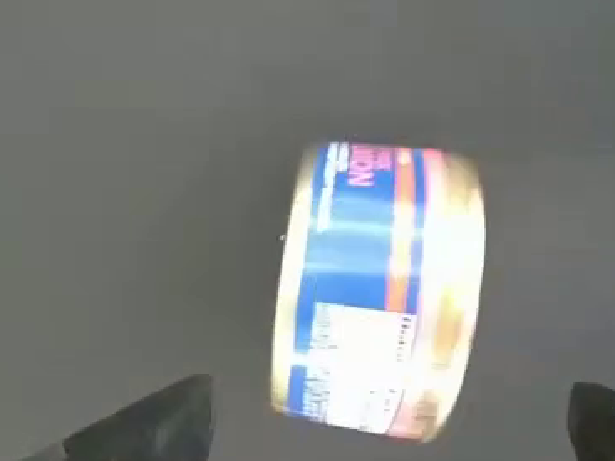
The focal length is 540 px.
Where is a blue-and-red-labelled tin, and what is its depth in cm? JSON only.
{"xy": [382, 267], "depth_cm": 12.1}
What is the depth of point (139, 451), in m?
0.075
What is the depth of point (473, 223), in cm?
12.5
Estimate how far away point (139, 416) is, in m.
0.084
